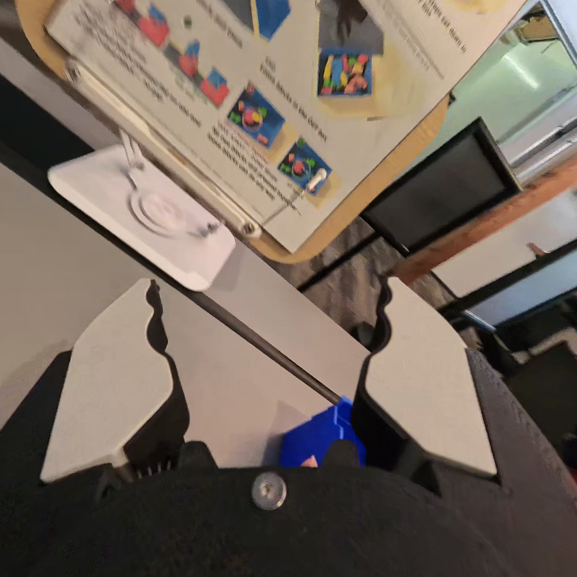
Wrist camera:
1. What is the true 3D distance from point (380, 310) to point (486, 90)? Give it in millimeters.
I'd say 4813mm.
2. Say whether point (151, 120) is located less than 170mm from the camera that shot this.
Nope.
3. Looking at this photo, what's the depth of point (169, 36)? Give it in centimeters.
Its depth is about 23.8cm.
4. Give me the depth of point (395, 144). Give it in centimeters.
Depth: 28.6cm.
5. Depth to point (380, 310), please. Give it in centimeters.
10.3cm.
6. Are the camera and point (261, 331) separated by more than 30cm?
Yep.
